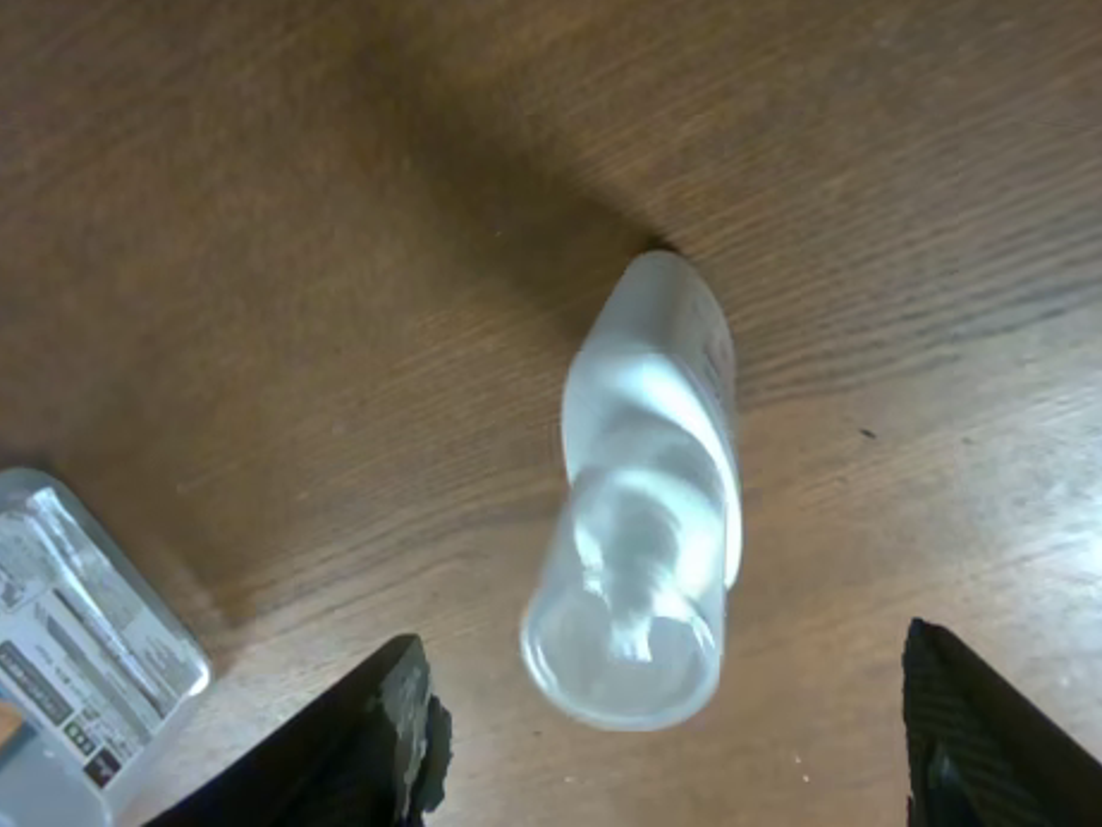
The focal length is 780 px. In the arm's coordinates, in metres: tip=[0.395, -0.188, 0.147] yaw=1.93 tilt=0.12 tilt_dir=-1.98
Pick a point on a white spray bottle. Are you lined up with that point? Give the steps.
White spray bottle: pixel (644, 493)
Going straight down, the gripper lands at: (648, 583)
Offset right in the picture ≈ -0.003 m
Offset up in the picture ≈ 0.004 m
Picture right, in the arm's axes = (cos(yaw), sin(yaw)) = (cos(1.93), sin(1.93)) = (-0.352, 0.936)
Picture up, in the arm's axes = (-sin(yaw), cos(yaw)) = (-0.936, -0.352)
Move = offset right · picture right + offset up · picture up = -0.003 · (-0.352, 0.936) + 0.004 · (-0.936, -0.352) = (-0.003, -0.004) m
Goal = tip + move = (0.395, -0.188) + (-0.003, -0.004) = (0.392, -0.192) m
Distance to move = √((-0.003)² + (-0.004)²) = 0.005 m
Lined up (within 0.02 m)? 0.005 < 0.02, so yes
